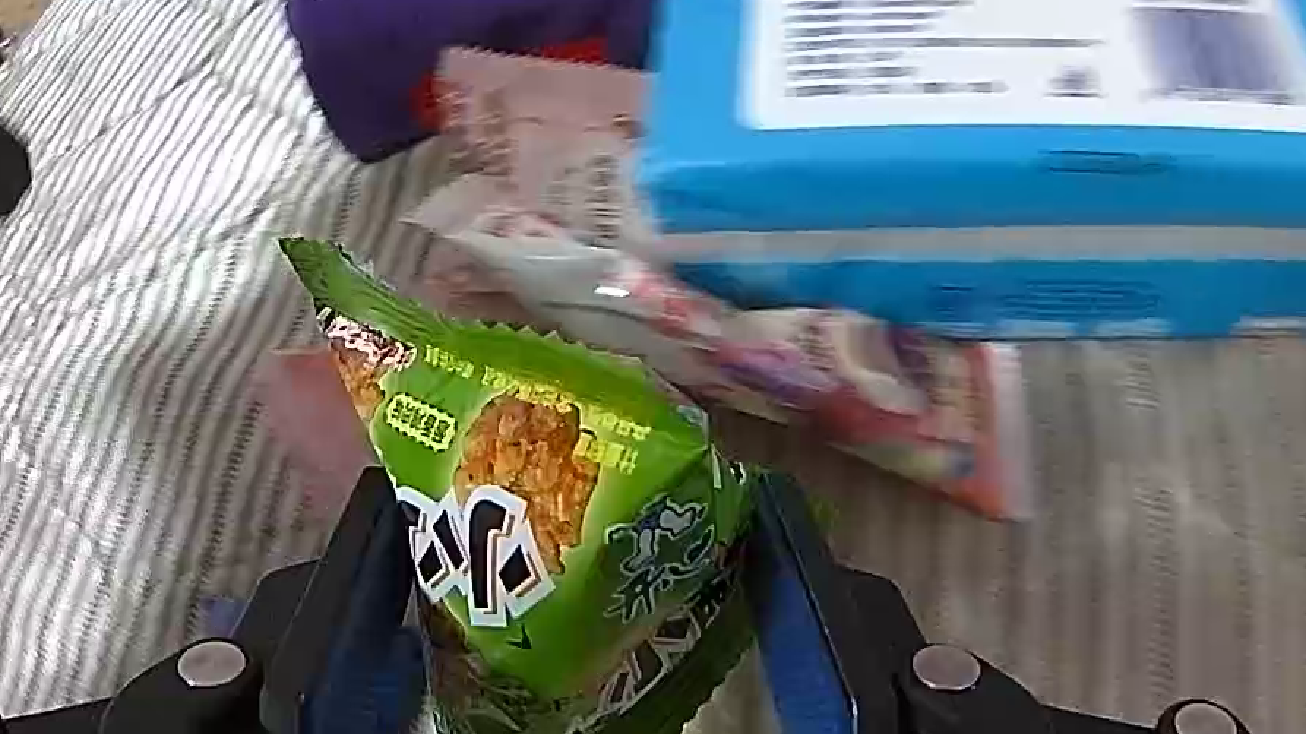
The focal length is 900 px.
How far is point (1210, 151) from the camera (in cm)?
12.5
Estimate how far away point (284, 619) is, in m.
0.08
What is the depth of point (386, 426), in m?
0.10
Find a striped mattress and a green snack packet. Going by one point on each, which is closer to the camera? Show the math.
Striped mattress: at (50, 379), depth ≈ 24.4 cm
Green snack packet: at (562, 525), depth ≈ 8.9 cm
Comparison: 8.9 < 24.4
Answer: green snack packet
